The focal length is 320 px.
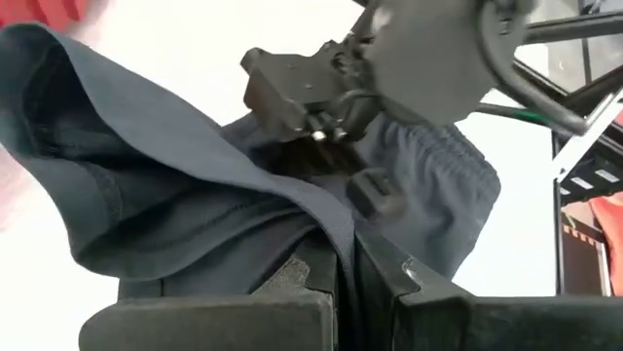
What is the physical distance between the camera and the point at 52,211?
0.237m

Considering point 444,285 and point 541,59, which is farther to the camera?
point 541,59

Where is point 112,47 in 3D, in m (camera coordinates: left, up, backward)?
(0.193, 0.126, -0.299)

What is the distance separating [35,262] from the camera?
8.81 inches

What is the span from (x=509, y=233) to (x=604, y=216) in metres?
1.992

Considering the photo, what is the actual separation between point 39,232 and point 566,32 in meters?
0.603

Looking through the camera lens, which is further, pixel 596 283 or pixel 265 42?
pixel 596 283

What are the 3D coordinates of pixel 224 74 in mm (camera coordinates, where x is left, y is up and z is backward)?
(96, 111, -335)

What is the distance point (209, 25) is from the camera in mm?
349

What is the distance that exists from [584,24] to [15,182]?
61.8cm

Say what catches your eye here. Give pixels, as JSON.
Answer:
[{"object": "black garment", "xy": [326, 229]}]

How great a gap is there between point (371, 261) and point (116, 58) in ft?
1.079

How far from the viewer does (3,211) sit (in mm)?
226

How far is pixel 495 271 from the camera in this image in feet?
1.225

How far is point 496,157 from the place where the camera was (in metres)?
0.447

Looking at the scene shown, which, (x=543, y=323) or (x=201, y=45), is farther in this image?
(x=201, y=45)

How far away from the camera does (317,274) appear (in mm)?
67

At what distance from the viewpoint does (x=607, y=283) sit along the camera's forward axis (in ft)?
5.374
